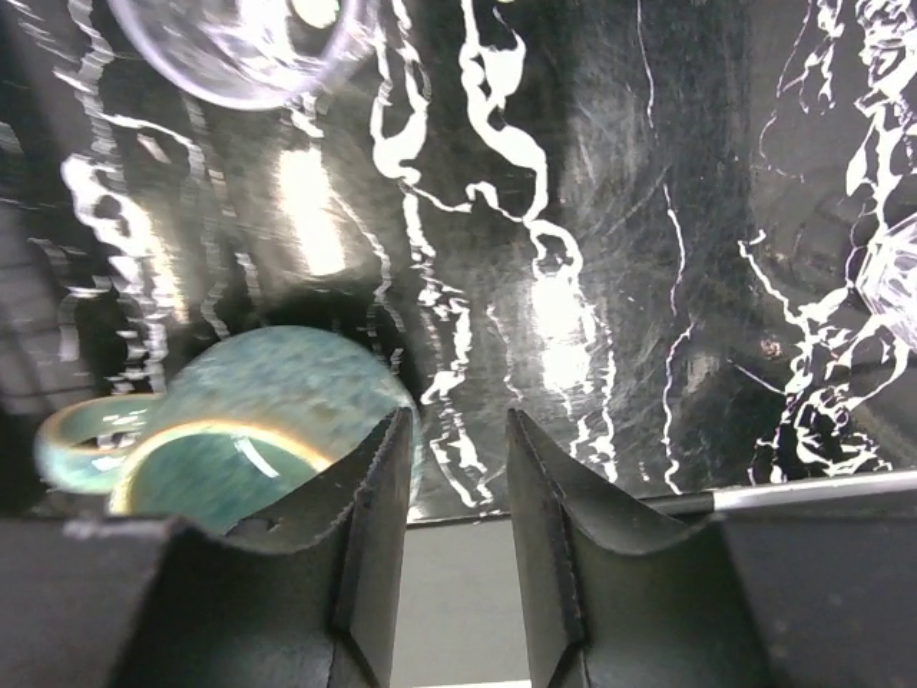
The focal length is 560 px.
Query: Are my finger tips less than 3 cm off from the teal glazed mug at pixel 275,402? Yes or no?
Result: no
